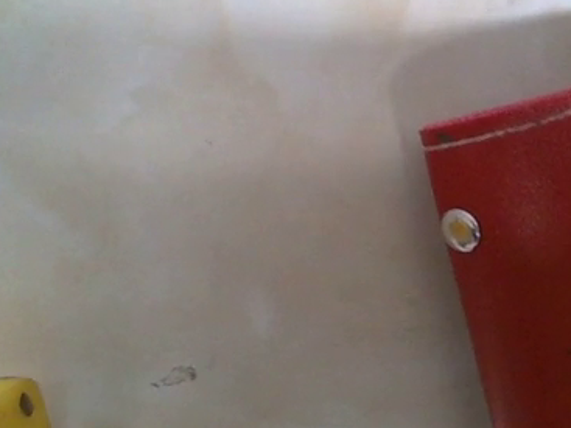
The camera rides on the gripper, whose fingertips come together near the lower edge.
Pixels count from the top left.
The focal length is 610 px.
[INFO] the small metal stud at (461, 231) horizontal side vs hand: right
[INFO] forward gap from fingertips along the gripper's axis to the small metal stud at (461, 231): 1 cm
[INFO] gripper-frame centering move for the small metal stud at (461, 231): right: 2 cm / up: 3 cm
